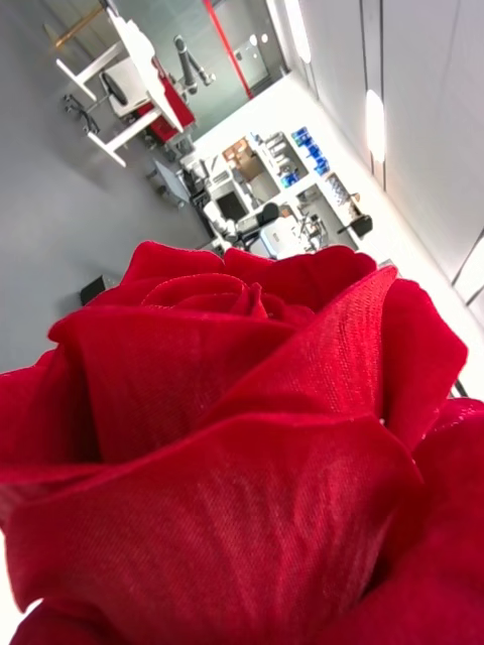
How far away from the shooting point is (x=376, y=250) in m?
5.65

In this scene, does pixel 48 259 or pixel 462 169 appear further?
pixel 462 169

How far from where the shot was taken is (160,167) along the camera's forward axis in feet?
17.75

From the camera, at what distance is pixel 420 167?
4523mm

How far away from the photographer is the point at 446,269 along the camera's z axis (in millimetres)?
5330

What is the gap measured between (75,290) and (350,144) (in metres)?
5.08

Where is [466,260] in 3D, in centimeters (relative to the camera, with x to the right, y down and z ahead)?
(267.7, -73.8, 464.2)

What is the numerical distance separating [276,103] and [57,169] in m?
4.42

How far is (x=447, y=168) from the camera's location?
4055 mm

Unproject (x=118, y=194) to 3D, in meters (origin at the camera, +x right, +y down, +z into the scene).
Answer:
(-1.171, -1.245, 3.802)

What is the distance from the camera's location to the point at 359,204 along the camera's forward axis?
578.6 centimetres

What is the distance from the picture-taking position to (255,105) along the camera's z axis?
20.579ft

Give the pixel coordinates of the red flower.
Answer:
(231,433)

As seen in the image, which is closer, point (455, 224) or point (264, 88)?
point (455, 224)

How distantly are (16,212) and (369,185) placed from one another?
4.94 meters

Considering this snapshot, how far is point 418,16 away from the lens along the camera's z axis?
328.0 centimetres

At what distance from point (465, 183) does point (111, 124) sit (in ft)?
12.95

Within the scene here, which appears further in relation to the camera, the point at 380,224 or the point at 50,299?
the point at 380,224
